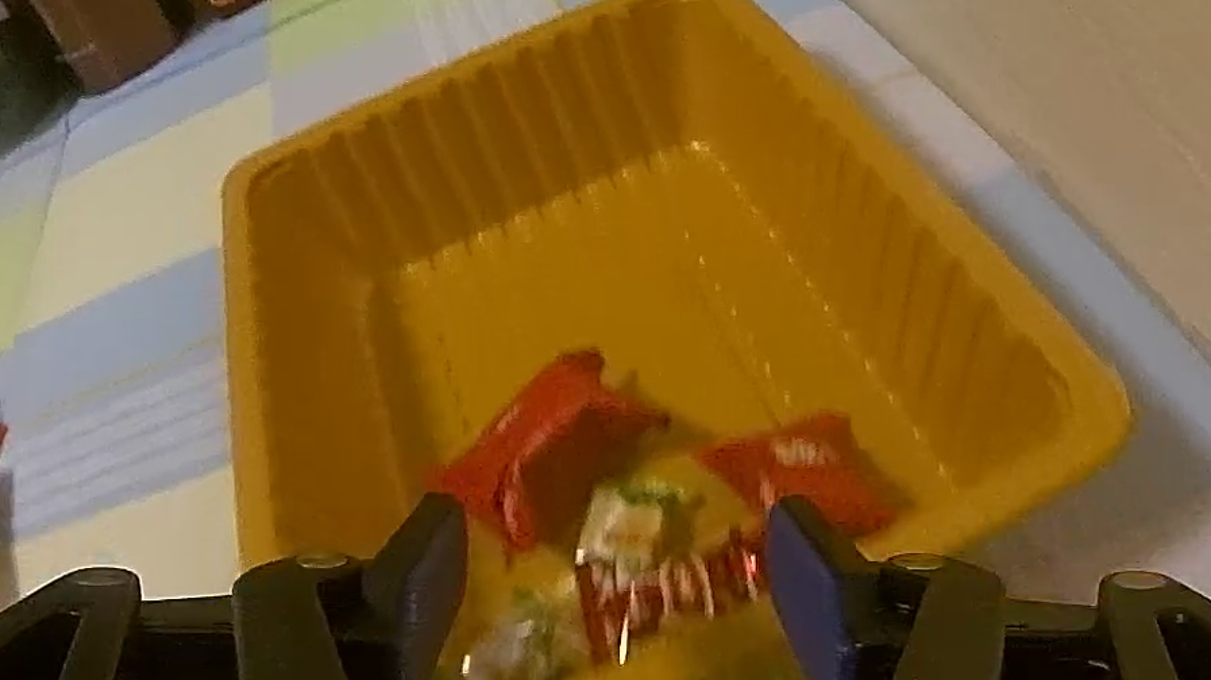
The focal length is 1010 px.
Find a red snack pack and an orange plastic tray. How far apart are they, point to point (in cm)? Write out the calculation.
Red snack pack: at (562, 435), depth ≈ 29.0 cm
Orange plastic tray: at (644, 178), depth ≈ 40.7 cm
Gap across the image ≈ 9.0 cm
Depth gap = 40.7 - 29.0 = 11.7 cm
Distance = √(gap across the image² + depth gap²) = √(9.0² + 11.7²) = 14.8 cm
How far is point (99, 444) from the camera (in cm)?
39.5
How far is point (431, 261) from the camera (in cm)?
40.9
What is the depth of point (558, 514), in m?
0.293
